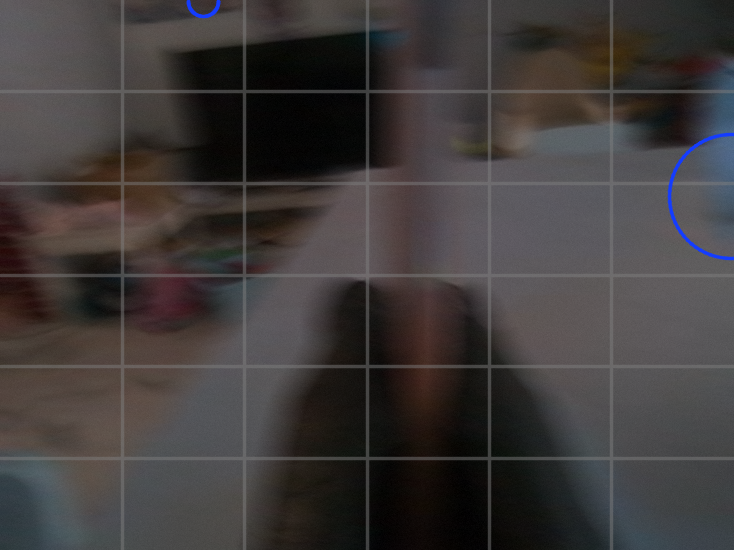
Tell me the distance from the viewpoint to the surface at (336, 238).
approximately 52.3 centimeters
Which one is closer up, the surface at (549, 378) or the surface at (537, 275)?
the surface at (549, 378)
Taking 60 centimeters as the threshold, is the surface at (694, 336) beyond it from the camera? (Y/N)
N
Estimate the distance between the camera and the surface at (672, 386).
approximately 26.0 centimeters
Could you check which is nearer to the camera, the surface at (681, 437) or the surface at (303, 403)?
the surface at (303, 403)
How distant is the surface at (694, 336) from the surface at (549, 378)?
approximately 11.0 centimeters
